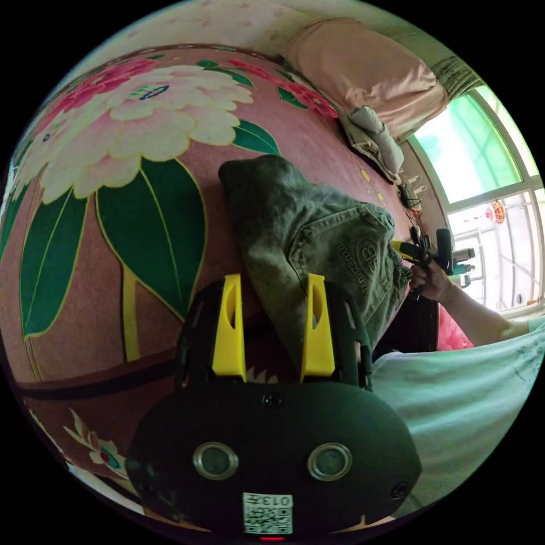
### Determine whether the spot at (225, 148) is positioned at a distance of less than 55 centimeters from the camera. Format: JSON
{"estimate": true}

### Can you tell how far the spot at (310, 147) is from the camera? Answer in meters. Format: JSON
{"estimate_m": 0.420}

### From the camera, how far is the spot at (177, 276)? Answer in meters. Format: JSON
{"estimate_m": 0.186}

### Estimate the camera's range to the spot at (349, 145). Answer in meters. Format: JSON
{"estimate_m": 0.646}

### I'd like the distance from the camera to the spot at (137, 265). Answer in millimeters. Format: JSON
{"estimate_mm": 159}

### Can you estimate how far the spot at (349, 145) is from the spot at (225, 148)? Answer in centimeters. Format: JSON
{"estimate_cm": 80.4}

